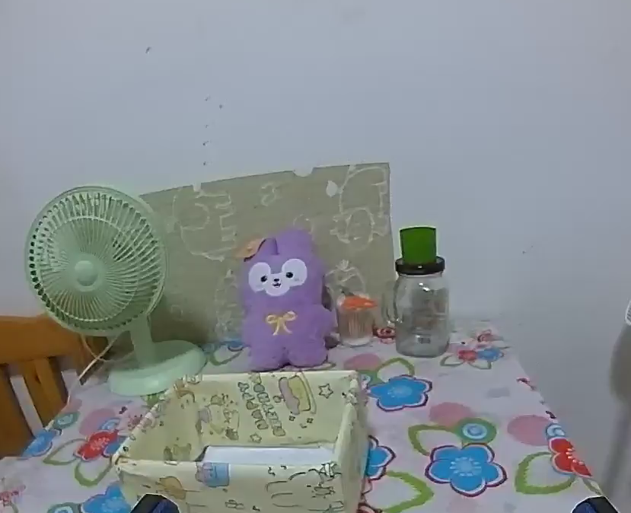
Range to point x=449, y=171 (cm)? 74.6 cm
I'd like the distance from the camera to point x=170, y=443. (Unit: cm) 41.6 cm
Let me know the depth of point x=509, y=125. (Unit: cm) 72.0 cm
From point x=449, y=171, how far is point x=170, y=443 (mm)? 584 mm
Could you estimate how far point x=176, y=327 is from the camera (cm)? 83.4 cm
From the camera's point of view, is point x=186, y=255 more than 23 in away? yes
